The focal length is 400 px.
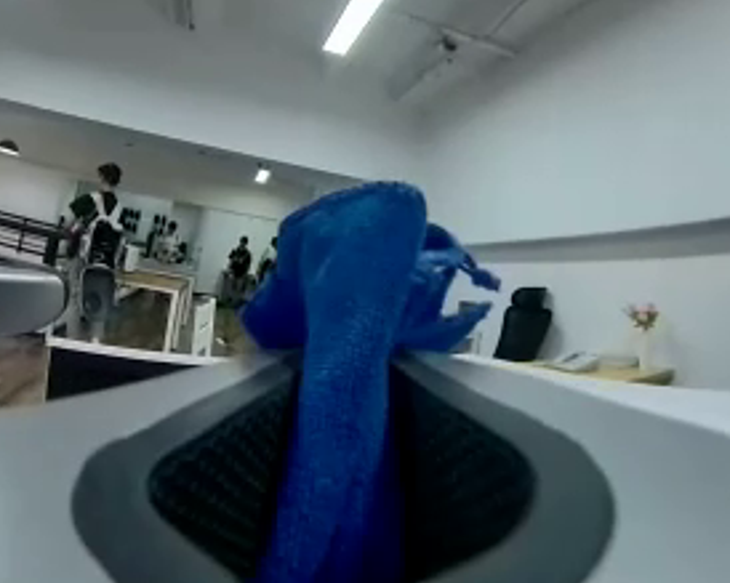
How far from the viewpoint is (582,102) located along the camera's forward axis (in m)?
2.23

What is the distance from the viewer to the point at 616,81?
195.9 centimetres

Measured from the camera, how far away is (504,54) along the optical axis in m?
2.76

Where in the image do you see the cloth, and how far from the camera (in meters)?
(337, 459), 0.108 meters

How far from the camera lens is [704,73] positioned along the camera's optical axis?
4.808 ft

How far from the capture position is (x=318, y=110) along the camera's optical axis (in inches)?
152.95

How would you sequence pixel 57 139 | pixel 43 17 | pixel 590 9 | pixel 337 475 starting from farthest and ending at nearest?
1. pixel 57 139
2. pixel 43 17
3. pixel 590 9
4. pixel 337 475

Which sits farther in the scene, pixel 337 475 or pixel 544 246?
pixel 544 246

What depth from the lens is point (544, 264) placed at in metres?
2.76

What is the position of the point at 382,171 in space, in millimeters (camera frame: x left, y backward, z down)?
(-195, -4200, -1268)

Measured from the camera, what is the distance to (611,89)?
2.01m

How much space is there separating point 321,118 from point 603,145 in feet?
9.17

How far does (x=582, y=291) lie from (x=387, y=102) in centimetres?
292.6

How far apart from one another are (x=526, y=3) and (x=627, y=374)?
7.867 feet

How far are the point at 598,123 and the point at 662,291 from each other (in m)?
1.06

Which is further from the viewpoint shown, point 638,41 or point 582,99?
point 582,99

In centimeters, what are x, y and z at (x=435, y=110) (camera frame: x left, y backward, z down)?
(-79.5, -401.2, -191.5)

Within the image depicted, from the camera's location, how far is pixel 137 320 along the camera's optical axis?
162.31 inches
